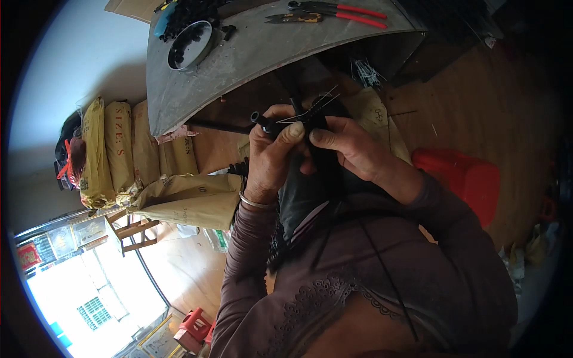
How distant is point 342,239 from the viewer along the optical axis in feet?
0.83

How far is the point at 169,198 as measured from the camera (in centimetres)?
95.9

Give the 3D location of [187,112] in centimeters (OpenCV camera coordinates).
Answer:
(-23.0, -14.7, 35.0)

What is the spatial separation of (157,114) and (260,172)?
37.9 cm

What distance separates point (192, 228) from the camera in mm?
1447

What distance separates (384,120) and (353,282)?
1.05 meters

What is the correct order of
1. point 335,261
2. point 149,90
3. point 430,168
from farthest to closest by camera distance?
point 430,168, point 149,90, point 335,261

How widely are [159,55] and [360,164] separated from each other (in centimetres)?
62.0

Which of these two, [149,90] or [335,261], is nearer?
[335,261]

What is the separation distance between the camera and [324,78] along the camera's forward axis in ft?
3.25

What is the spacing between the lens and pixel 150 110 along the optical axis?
0.38 metres

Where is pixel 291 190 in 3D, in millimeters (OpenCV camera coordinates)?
(6, 35, 480)

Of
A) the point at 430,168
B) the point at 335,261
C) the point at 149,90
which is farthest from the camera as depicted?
the point at 430,168

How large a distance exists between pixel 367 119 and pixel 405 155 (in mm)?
323

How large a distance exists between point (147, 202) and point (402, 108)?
5.531 ft

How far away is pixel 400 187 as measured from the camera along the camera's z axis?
9.05 inches

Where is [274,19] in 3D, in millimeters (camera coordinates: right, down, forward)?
(-30, -326, 275)

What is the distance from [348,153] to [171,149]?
4.123 feet

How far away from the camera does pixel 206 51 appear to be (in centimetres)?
31.5

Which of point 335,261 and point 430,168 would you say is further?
point 430,168

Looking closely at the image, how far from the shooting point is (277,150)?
0.719ft

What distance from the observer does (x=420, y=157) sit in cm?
85.2
